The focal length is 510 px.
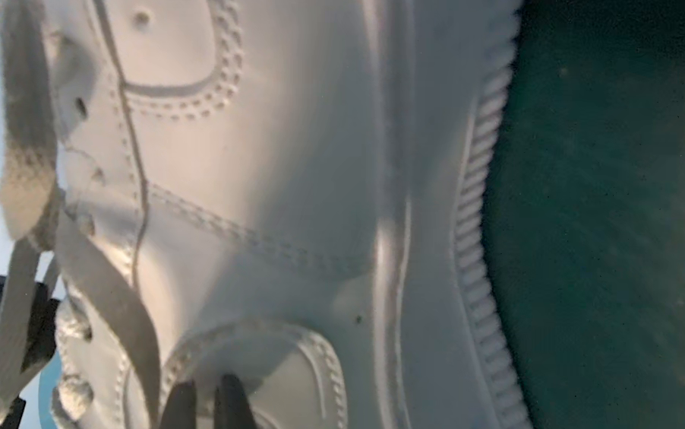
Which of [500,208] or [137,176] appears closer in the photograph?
[137,176]

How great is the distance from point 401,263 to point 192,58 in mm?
55

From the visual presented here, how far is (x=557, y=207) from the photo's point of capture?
0.356ft

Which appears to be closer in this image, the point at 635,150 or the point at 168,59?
the point at 168,59

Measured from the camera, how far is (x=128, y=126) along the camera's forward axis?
0.07 metres

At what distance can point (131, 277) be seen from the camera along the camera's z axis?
9.1 centimetres

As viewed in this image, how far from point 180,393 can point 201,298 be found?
0.01m

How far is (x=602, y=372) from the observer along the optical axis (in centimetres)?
12.2

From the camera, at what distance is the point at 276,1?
6.6cm

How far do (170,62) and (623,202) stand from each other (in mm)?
73

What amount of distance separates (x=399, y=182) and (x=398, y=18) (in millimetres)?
27

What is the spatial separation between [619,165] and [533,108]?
0.01m

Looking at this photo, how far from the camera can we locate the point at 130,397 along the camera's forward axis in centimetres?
10.2

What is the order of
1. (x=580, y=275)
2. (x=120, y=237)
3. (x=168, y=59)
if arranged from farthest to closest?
(x=580, y=275) > (x=120, y=237) > (x=168, y=59)

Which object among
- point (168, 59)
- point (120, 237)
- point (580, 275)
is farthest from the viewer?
point (580, 275)

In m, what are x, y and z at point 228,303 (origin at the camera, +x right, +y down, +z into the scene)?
(-0.020, 0.014, 0.092)

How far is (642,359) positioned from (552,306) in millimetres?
17

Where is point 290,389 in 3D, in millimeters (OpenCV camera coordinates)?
(-11, 29, 103)

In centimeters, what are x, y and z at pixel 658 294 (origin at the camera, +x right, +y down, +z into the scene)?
(4.7, 1.0, 10.1)

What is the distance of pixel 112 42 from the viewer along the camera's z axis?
0.07 metres

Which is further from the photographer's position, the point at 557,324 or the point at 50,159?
the point at 557,324

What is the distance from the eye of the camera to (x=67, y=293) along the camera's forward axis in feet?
0.34

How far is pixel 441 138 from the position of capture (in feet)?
0.31
